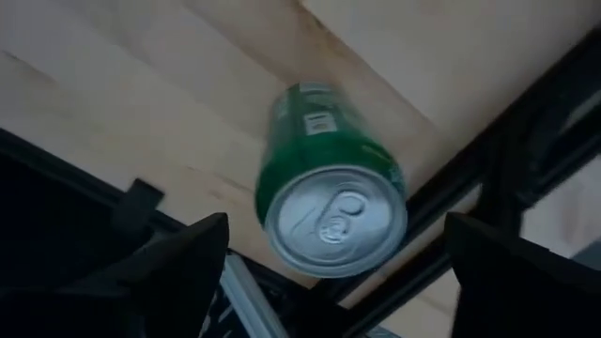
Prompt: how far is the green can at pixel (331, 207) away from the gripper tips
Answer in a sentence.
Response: From the fingertips, the distance to the green can at pixel (331, 207) comes to 0.6cm.

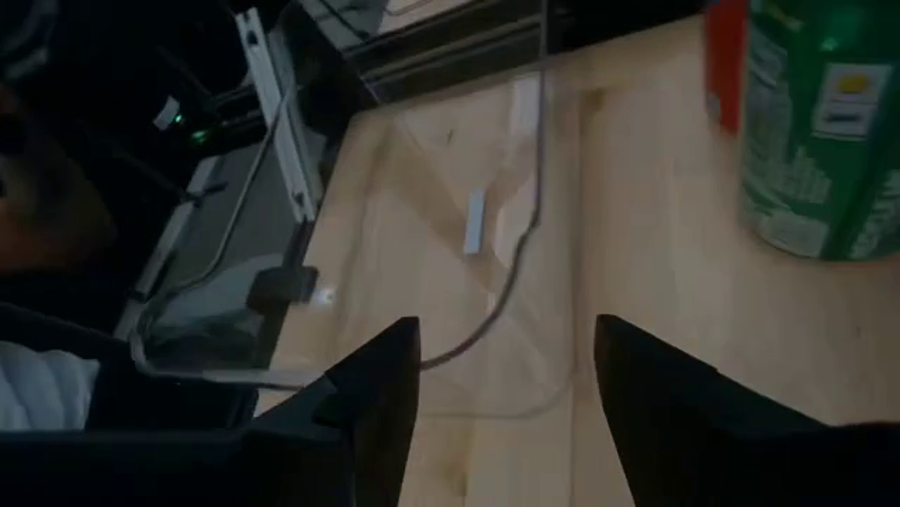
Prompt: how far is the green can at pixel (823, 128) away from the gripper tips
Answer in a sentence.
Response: From the fingertips, the distance to the green can at pixel (823, 128) comes to 11.4cm.

